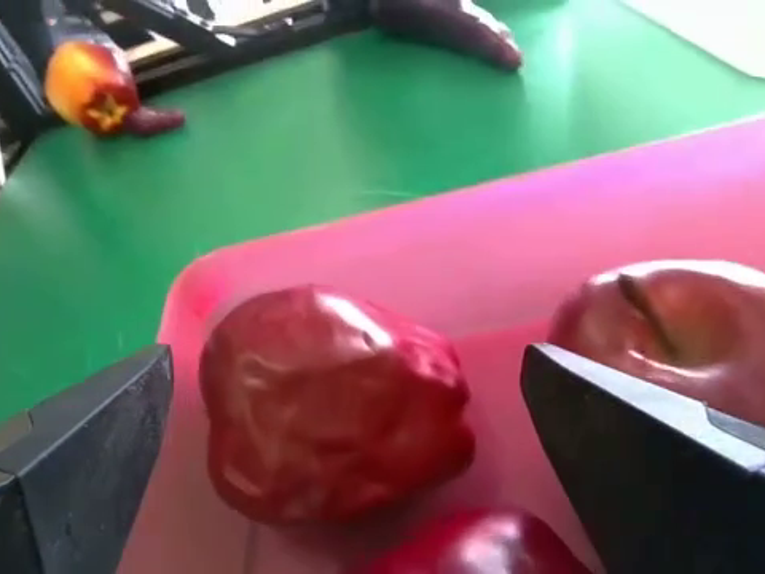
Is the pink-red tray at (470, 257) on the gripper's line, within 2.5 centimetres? No
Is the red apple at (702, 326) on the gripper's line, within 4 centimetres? No
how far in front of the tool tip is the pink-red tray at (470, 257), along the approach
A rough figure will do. 0.09 metres
